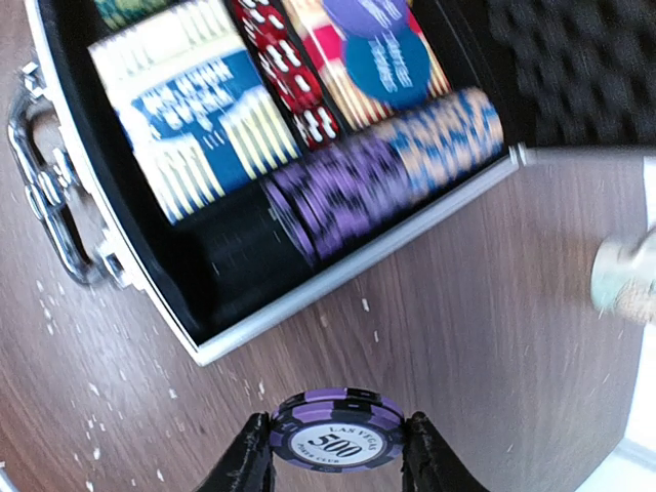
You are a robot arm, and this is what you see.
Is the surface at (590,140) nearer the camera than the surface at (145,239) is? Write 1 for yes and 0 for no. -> 0
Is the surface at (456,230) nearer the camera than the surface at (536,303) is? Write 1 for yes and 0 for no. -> 1
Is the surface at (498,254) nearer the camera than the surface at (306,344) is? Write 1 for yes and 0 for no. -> 0
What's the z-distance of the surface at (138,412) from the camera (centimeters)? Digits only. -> 15.7
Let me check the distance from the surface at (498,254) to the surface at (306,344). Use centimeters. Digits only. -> 14.6
